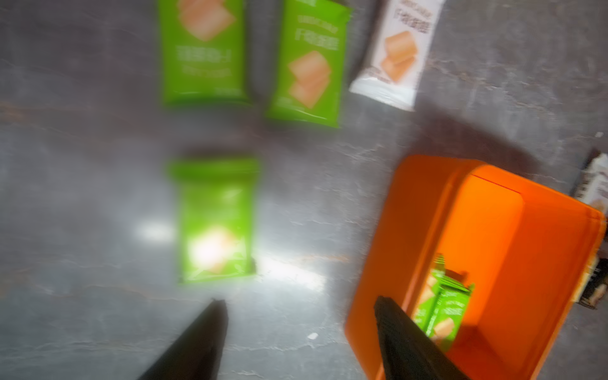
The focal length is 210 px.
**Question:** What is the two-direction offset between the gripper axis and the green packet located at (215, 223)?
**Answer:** left: 58 millimeters; up: 3 millimeters

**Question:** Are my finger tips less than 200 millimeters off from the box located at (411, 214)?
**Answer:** yes

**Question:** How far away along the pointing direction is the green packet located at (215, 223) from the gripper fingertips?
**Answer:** 56 millimeters

